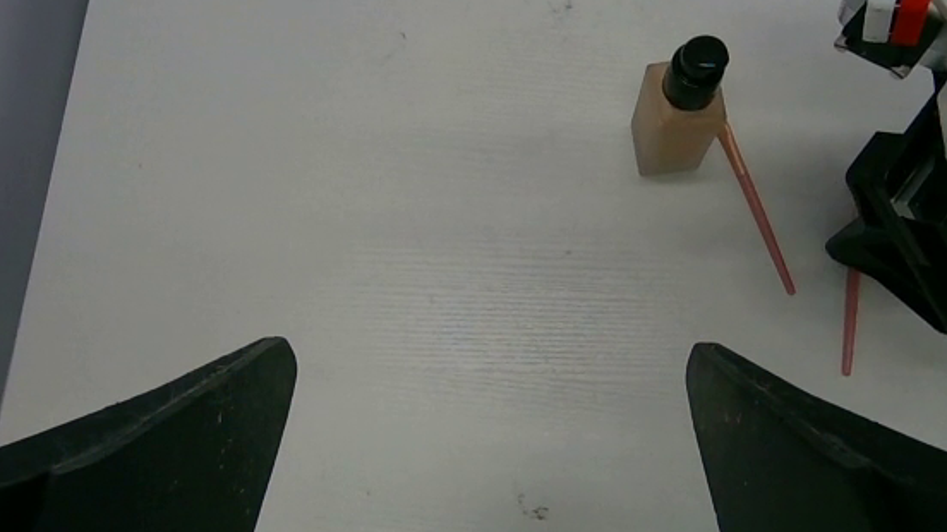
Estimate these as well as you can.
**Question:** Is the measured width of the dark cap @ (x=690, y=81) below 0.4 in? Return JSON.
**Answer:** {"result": false}

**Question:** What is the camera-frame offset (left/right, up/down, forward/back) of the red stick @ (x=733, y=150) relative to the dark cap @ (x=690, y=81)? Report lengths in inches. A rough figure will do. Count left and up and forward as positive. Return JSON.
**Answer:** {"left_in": -2, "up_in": 0, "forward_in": 3}

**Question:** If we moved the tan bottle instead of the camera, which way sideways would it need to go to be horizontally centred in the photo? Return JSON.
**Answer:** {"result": "left"}

